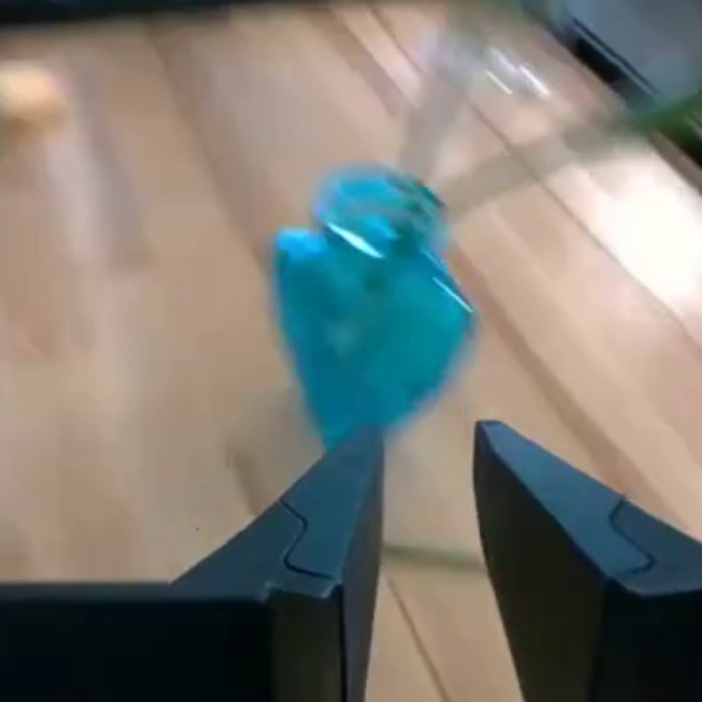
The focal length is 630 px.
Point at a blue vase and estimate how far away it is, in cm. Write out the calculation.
Pixel: (375, 311)
Edges: (279, 324), (449, 273)
Span in pixels = √((449 − 279)² + (324 − 273)²) = 177 px
Physical span ≈ 7.2 cm
Distance = focal length × physical span ÷ span in pixels = 630 × 7.2 ÷ 177 = 25.6 cm
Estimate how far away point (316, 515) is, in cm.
7.0
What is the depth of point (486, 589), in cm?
27.4
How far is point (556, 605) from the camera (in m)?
0.07
